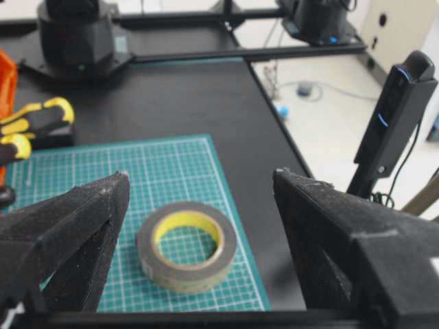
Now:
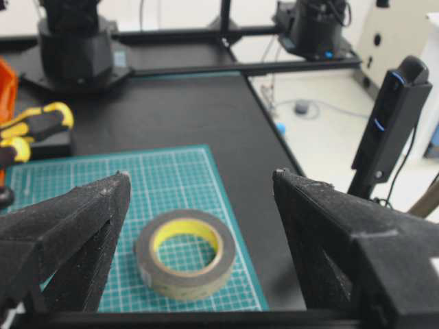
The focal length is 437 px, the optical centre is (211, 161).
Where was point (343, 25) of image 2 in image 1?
[349, 10]
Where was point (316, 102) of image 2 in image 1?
[320, 84]
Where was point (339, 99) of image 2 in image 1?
[343, 81]
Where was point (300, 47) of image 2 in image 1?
[304, 32]
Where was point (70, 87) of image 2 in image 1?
[71, 74]
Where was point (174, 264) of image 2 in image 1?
[175, 256]
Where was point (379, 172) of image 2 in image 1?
[382, 167]
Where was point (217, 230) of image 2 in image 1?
[218, 223]
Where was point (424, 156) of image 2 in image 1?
[427, 140]
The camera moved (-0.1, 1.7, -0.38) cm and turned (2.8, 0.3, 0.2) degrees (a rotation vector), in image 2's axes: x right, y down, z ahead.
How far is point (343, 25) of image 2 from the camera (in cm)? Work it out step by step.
Match in image 1: (349, 10)
Lens distortion: small
With the camera's turn undone = (349, 10) rotated by (-2.8, -0.3, -0.2) degrees = (344, 33)
Parallax in y = 33 − 25 = 8 px, too small to triangulate
Depth by eye ≈ 89.6 cm
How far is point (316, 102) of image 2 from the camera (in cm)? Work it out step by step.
Match in image 1: (320, 84)
Lens distortion: small
With the camera's turn undone = (320, 84) rotated by (-2.8, -0.3, -0.2) degrees = (317, 106)
Parallax in y = 106 − 102 = 4 px, too small to triangulate
Depth by eye ≈ 222.5 cm
